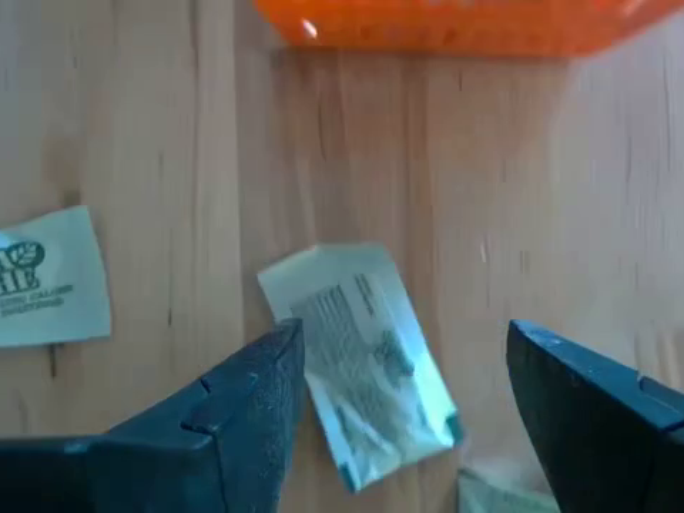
Let me know the depth of point (301, 446). Measure in mm.
approx. 122 millimetres
Estimate the distance from the camera to point (305, 436). Measure in mm.
approx. 122 millimetres
How far away from the viewer does point (76, 401) sit? Measure in mm.
approx. 126 millimetres
What depth does the camera see point (567, 274) at? Measure in mm.
approx. 124 millimetres
What's the depth to point (39, 37)? Measure in mm.
approx. 139 millimetres
